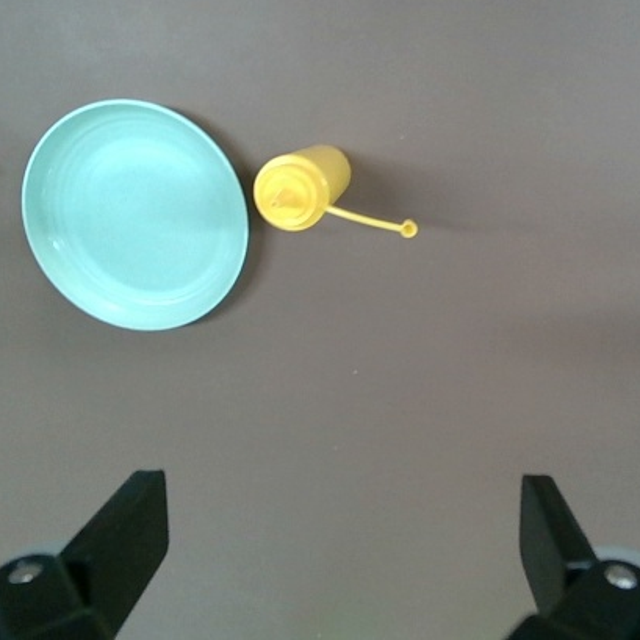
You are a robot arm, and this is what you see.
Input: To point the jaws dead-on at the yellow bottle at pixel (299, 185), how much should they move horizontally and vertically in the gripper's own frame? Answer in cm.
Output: You'd move 4.1 cm left and 8.5 cm up.
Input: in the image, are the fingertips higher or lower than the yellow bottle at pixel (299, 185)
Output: The fingertips are lower in the image.
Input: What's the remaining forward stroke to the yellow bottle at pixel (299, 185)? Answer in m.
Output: About 0.216 m along the axis.
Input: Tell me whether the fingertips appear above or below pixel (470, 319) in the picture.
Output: In the picture, the fingertips are below pixel (470, 319).
